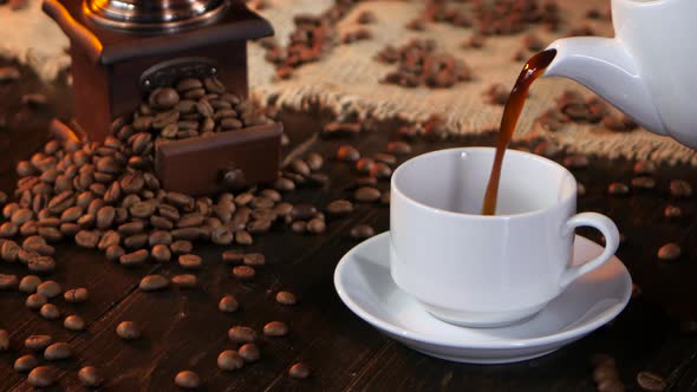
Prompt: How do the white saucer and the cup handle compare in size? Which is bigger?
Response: white saucer

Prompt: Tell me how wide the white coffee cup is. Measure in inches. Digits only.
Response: 3.3

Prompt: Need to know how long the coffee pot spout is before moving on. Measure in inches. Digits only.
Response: 2.9

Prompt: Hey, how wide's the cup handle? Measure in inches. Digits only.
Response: 1.0

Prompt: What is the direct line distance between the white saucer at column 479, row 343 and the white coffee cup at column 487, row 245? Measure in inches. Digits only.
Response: 1.8

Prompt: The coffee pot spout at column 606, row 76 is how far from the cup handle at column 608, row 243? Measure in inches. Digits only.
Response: 4.0

